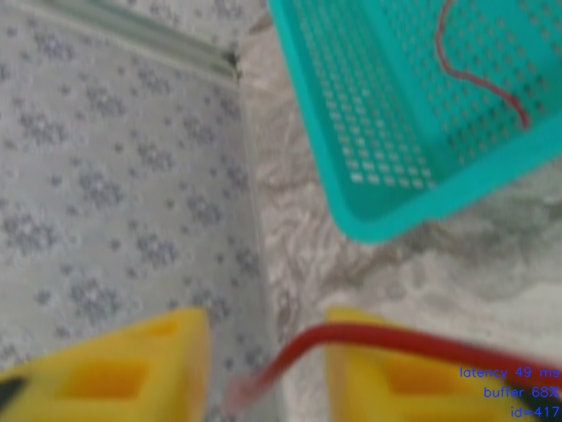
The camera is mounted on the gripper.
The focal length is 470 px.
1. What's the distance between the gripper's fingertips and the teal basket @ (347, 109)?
Close to 27.4 centimeters.
